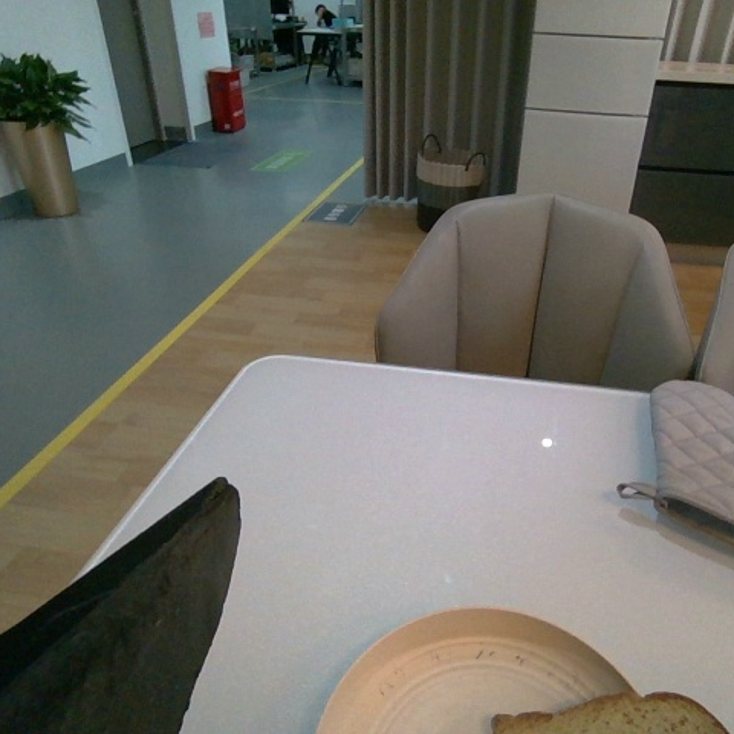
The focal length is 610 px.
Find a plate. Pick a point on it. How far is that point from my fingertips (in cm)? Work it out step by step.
Where the fingertips would meet: at (485, 504), depth: about 10.2 cm
Plate: at (454, 669), depth: about 43.5 cm
Forward = object depth - fingertip depth = 43.5 - 10.2 = 33.3 cm
Right of the fingertips: about 0.7 cm
Down from the fingertips: about 18.9 cm
Total distance = sqrt(forward^2 + right^2 + down^2) = sqrt(33.3^2 + 0.7^2 + 18.9^2) = 38.3 cm
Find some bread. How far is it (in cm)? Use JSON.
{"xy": [621, 711], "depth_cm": 39.1}
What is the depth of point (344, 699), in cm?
39.6
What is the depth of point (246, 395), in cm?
76.5
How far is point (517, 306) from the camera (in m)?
0.885
